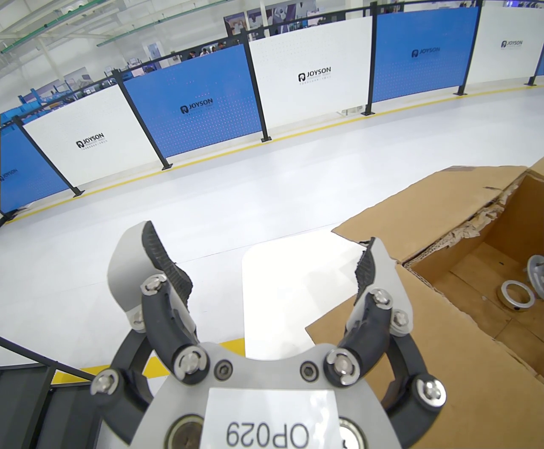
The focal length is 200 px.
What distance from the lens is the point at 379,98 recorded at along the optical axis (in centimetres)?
258.7

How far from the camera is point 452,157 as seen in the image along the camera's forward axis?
168.3 cm

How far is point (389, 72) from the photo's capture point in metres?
2.413

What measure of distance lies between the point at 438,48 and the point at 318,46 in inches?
64.59

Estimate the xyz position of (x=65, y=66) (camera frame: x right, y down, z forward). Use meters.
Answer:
(-4.596, -3.771, 4.191)

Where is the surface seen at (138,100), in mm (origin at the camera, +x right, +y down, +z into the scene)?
(-1423, -1464, 2236)

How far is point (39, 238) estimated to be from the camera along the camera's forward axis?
2018mm

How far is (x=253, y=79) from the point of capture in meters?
2.269

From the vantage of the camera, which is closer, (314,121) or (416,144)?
(416,144)

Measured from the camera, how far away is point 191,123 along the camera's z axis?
2474mm

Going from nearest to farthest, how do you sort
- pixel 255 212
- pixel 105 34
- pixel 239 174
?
pixel 255 212 → pixel 239 174 → pixel 105 34

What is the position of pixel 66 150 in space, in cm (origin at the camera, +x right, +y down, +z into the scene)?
(-244.4, -96.8, 236.8)

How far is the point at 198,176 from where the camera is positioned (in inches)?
91.84

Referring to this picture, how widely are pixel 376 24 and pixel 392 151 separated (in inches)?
60.97

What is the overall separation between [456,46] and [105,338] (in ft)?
15.308

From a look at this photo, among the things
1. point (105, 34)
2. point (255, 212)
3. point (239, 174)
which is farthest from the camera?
point (105, 34)

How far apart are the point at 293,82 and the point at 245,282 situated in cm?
263.1

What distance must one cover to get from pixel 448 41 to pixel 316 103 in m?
1.876

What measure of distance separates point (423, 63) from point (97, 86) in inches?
157.11

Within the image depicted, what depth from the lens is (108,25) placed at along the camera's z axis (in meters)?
3.943

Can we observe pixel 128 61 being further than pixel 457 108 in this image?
Yes

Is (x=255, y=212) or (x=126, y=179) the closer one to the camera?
(x=255, y=212)

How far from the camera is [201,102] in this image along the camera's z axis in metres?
2.344
